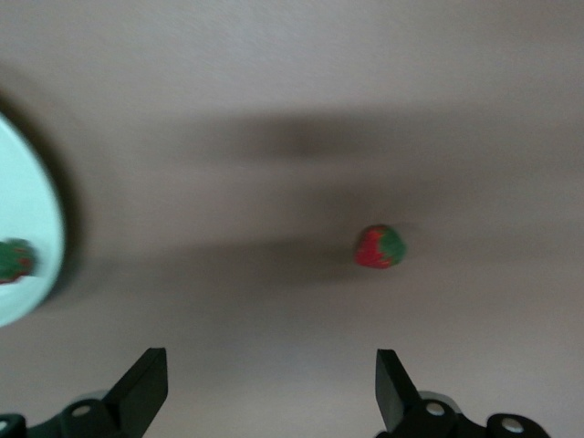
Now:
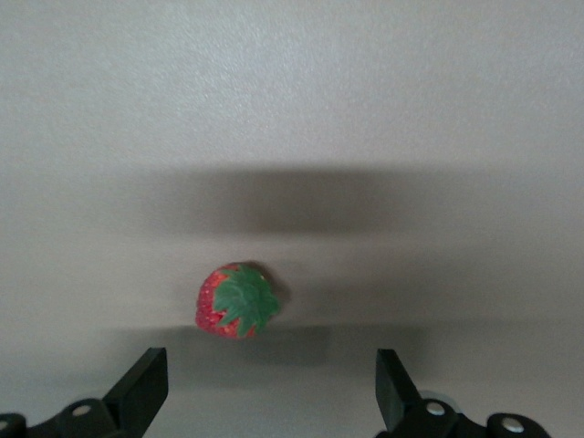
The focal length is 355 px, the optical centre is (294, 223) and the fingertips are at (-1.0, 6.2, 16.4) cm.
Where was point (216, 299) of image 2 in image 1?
[380, 246]
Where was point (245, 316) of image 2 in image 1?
[395, 255]
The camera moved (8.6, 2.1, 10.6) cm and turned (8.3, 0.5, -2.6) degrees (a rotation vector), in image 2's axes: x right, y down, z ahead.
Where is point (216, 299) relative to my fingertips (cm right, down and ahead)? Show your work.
Match in image 1: (380, 246)
Lens distortion: small
Without the rotation = (380, 246) rotated by (-8.3, -0.5, 2.6) degrees = (376, 302)
Disparity in x = 376 - 216 = 160 px
Pixels from centre = 376 - 294 = 82 px
Depth = (focal length × move right - pixels from centre × move ahead) / disparity = (355 × 8.6 - 82 × 10.6) / 160 = (3053 - 869.2) / 160 = 2183.8 / 160 = 13.6 cm
Right of the camera = (x - centre x) × depth / focal length = (216 - 294) × 13.6 / 355 = -3.0 cm
Down from the camera = (y - centre y) × depth / focal length = (299 - 223) × 13.6 / 355 = 2.9 cm
From the fingertips = (right, down, depth) - fingertips = (-3.0, 2.9, 13.6) - (-1.0, 6.2, 16.4) = (-2.0, -3.3, -2.8) cm
Would the fingertips close on that exact spot? no
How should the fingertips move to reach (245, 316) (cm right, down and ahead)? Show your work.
Match in image 1: (395, 255)
Lens distortion: small
Without the rotation = (395, 255) rotated by (-8.3, -0.5, 2.6) degrees = (391, 312)
Disparity in x = 391 - 245 = 146 px
Pixels from centre = 391 - 294 = 97 px
Depth = (focal length × move right - pixels from centre × move ahead) / disparity = (355 × 8.6 - 97 × 10.6) / 146 = (3053 - 1028.2) / 146 = 2024.8 / 146 = 13.9 cm
Right of the camera = (x - centre x) × depth / focal length = (245 - 294) × 13.9 / 355 = -1.9 cm
Down from the camera = (y - centre y) × depth / focal length = (316 - 223) × 13.9 / 355 = 3.6 cm
From the fingertips = (right, down, depth) - fingertips = (-1.9, 3.6, 13.9) - (-1.0, 6.2, 16.4) = (-0.9, -2.6, -2.5) cm
Would the fingertips close on that exact spot? no
